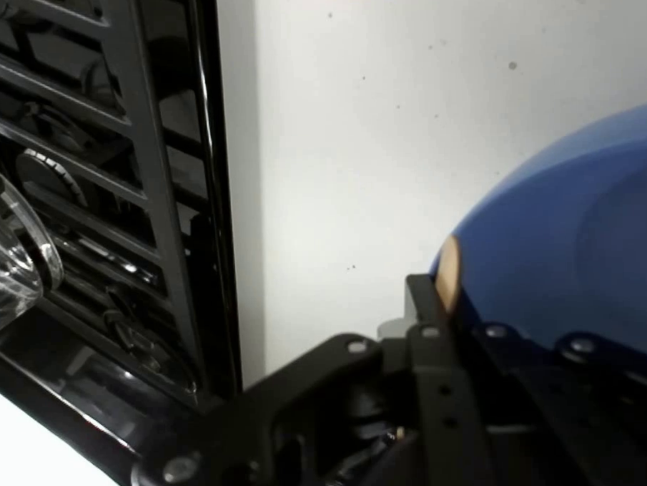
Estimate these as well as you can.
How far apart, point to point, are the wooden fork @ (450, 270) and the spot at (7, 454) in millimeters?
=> about 487 mm
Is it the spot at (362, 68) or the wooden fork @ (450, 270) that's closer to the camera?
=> the wooden fork @ (450, 270)
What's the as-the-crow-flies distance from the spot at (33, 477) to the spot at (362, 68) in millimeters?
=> about 457 mm
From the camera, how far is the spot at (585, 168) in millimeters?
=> about 184 mm
